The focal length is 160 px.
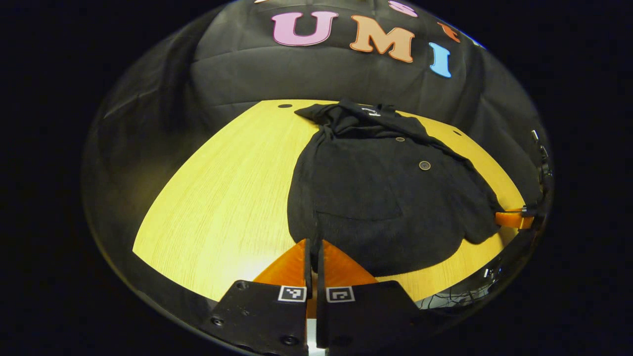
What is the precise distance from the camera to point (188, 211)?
5.86 inches

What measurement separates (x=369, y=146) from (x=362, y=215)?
6.51 inches

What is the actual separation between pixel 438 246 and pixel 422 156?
0.628 feet

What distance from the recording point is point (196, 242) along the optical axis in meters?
0.124

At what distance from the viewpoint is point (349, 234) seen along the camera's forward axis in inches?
5.70

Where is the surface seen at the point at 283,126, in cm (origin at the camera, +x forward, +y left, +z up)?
(34.2, 7.8, 14.1)

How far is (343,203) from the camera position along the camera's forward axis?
6.75 inches

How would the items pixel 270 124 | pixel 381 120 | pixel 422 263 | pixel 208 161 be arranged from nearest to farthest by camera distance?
pixel 422 263, pixel 208 161, pixel 381 120, pixel 270 124

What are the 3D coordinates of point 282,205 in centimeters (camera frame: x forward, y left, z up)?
(17.7, 3.9, -3.5)

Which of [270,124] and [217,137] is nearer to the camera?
[217,137]

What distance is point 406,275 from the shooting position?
0.112 metres

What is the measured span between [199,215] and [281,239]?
11.0cm

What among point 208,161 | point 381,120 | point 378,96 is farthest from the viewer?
point 378,96

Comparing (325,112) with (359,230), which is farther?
(325,112)

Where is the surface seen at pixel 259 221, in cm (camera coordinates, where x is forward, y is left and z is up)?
(15.9, 6.3, -5.2)

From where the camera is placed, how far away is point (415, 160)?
0.234m

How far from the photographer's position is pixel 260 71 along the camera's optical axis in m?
0.503

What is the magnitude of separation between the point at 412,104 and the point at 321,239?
0.839m

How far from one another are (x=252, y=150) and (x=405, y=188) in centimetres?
25.5

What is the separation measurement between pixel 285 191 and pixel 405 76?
80.3 cm

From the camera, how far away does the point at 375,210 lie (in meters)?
0.163

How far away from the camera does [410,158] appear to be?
23.9cm

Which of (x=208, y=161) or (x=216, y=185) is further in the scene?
(x=208, y=161)
